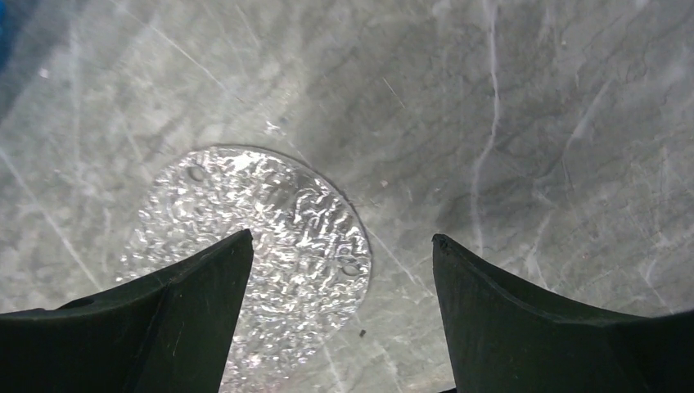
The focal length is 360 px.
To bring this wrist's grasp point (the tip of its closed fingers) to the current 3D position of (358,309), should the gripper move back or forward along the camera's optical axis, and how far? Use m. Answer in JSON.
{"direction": "forward", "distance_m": 0.036}

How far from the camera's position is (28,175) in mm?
177

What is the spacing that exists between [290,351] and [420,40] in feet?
0.59

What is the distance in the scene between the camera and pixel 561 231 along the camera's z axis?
0.15 meters

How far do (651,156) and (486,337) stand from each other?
0.332 ft

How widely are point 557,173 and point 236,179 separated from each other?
0.14m

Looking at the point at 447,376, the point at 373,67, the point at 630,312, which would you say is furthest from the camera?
the point at 447,376

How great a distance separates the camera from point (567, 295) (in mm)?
163

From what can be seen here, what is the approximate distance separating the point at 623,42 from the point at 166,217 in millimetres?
201

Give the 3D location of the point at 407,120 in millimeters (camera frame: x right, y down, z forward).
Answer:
(21, -28, 137)

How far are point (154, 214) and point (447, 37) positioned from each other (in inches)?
6.17

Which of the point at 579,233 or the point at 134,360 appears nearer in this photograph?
the point at 134,360

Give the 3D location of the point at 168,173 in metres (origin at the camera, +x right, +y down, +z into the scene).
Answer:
(-0.086, -0.010, 0.164)

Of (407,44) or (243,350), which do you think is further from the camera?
(243,350)

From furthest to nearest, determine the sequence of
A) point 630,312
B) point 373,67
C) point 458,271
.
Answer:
point 630,312 > point 373,67 > point 458,271

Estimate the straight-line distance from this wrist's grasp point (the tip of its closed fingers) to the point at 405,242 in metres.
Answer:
0.03

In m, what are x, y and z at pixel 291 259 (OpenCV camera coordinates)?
(-0.031, 0.032, 0.177)

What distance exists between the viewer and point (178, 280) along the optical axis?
0.09 metres

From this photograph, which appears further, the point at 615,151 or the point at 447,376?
the point at 447,376

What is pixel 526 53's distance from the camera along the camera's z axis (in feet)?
0.39

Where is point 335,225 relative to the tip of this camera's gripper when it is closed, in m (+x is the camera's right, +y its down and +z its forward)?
(-0.003, -0.005, 0.015)

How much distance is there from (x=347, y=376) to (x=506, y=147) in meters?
0.16

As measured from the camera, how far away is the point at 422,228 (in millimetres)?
157

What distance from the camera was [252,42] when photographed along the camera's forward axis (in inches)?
5.19

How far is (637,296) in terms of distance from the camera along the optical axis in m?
0.16

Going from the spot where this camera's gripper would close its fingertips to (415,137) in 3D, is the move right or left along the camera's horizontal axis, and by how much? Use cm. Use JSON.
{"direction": "right", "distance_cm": 3.0}

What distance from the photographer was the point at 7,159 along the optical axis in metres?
0.17
